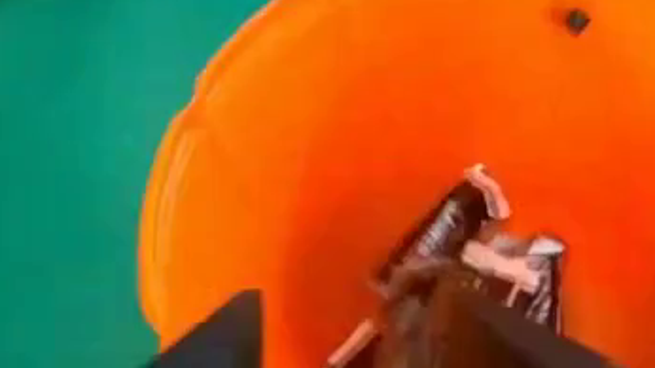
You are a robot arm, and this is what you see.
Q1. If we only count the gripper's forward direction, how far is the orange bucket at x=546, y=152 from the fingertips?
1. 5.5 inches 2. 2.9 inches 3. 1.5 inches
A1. 1

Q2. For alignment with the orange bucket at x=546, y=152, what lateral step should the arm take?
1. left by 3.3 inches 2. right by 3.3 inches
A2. 2

